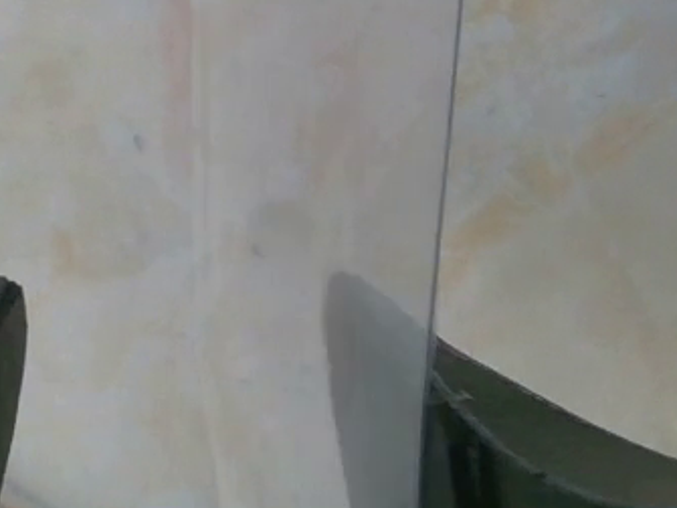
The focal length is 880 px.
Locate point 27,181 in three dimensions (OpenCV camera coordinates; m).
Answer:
(-0.114, -0.026, 0.308)

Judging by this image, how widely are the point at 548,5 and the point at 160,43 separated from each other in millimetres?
120

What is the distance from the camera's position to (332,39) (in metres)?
0.233

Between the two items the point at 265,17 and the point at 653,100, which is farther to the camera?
the point at 265,17

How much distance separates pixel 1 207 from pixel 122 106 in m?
0.077

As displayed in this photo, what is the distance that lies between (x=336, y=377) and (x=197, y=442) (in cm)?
6.0

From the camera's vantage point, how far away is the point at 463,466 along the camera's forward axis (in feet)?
0.298

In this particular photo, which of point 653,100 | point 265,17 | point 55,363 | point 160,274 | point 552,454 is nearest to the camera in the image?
point 552,454

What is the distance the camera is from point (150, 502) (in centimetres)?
29.5

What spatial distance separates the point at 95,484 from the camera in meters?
0.310

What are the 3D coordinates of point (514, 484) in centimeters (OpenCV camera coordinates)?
(1.4, 1.9, 7.8)

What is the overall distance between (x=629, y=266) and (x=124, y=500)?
18.8cm

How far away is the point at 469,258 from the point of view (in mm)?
223

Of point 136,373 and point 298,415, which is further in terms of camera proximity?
point 136,373

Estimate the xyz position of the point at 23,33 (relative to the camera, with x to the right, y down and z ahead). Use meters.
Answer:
(-0.114, -0.079, 0.298)

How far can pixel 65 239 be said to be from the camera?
0.985ft

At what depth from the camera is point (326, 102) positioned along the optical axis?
23.7cm

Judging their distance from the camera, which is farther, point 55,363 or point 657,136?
point 55,363

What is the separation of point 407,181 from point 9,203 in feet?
0.544

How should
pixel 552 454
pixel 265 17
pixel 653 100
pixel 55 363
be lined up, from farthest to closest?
pixel 55 363 → pixel 265 17 → pixel 653 100 → pixel 552 454

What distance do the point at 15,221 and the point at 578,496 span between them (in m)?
0.284

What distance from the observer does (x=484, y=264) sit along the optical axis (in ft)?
0.725

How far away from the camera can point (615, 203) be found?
203 millimetres
